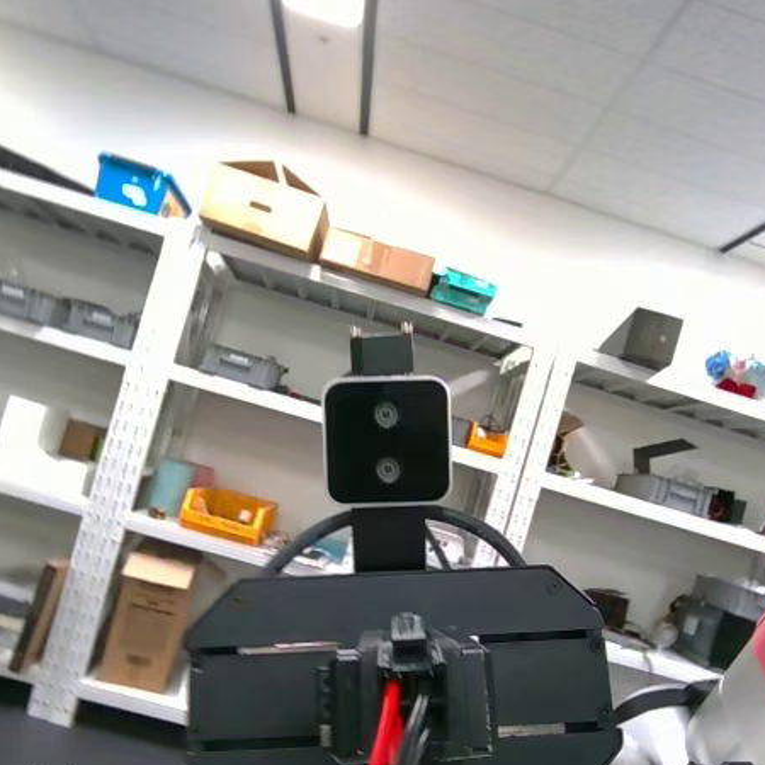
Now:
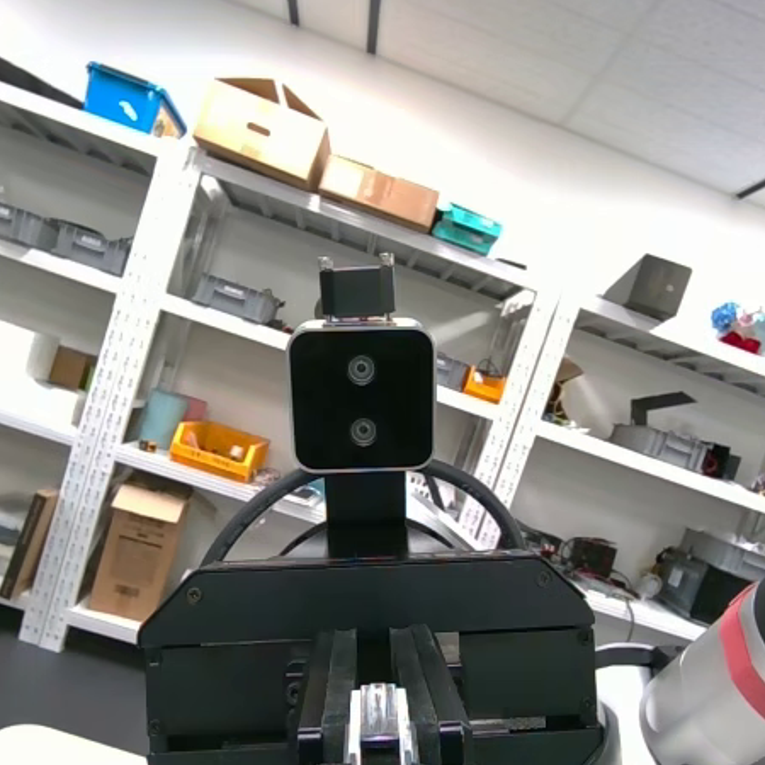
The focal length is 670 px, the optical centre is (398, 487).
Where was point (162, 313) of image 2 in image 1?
[170, 383]
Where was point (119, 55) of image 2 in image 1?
[127, 146]
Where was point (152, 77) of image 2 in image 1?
[159, 164]
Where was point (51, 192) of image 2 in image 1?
[62, 274]
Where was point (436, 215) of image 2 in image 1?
[432, 279]
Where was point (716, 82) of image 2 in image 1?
[692, 147]
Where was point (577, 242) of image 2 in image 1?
[569, 300]
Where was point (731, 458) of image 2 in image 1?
[737, 502]
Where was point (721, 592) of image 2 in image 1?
[738, 637]
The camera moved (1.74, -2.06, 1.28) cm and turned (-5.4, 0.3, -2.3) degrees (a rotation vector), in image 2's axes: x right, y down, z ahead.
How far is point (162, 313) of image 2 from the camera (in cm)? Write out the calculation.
Match in image 1: (170, 383)
Lens distortion: small
Without the rotation = (170, 383) rotated by (5.4, -0.3, 2.3) degrees = (167, 308)
Shift in x = 167 - 162 = 5 px, too small to triangulate
Depth by eye ≈ 236.9 cm
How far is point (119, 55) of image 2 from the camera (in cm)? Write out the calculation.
Match in image 1: (127, 146)
Lens distortion: too large to triangulate
Depth by eye ≈ 263.4 cm
